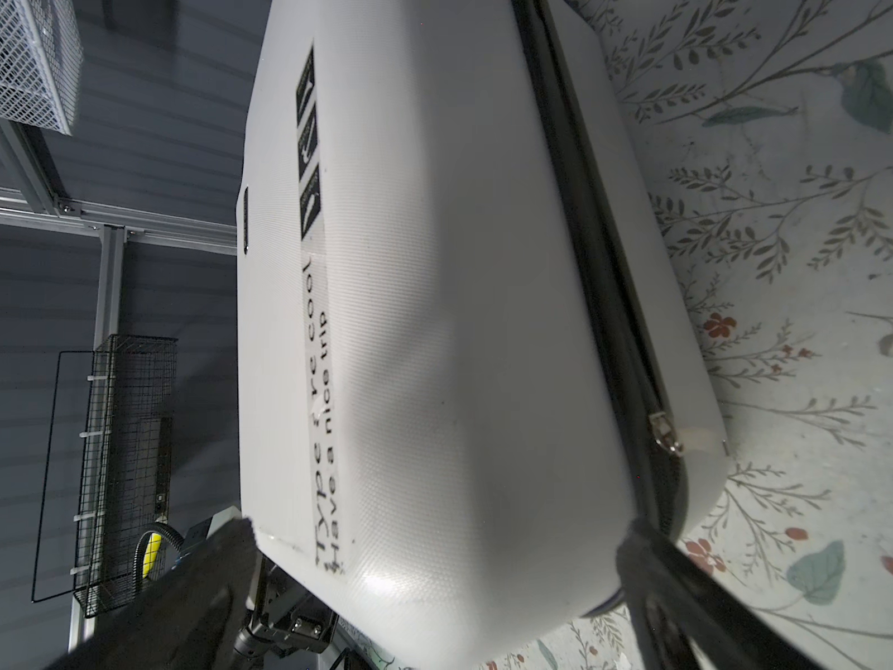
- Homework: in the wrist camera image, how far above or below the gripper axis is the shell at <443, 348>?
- 0.033 m up
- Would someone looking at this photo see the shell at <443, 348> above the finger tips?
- yes
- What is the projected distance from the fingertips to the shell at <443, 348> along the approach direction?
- 0.034 m
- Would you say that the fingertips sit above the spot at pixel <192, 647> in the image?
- yes
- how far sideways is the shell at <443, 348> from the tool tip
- 0.003 m right
